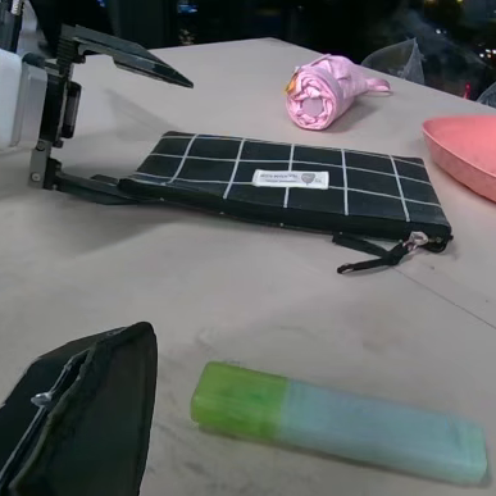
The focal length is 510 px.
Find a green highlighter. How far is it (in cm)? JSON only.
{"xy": [242, 403], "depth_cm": 19.1}
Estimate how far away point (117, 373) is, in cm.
7.8
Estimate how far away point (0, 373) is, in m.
0.214
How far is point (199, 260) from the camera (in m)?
0.293
